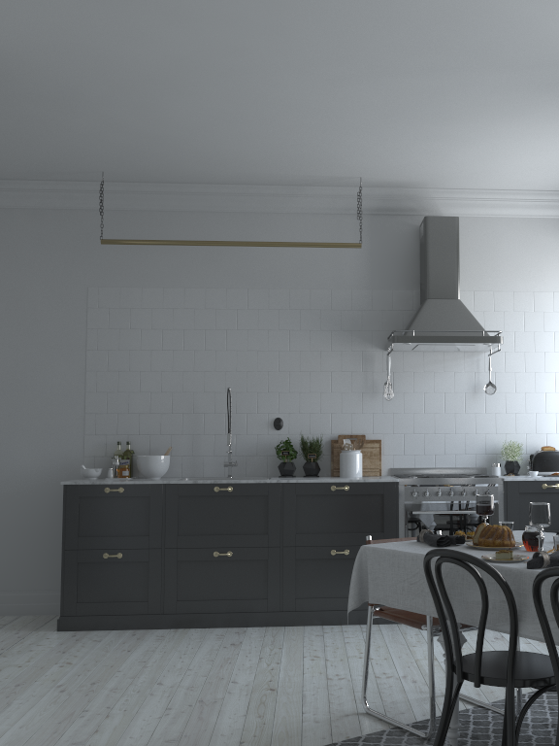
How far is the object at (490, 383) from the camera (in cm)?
692.7
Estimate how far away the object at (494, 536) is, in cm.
370.6
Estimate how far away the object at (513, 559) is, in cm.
330.6
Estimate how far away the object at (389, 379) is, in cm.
686.6
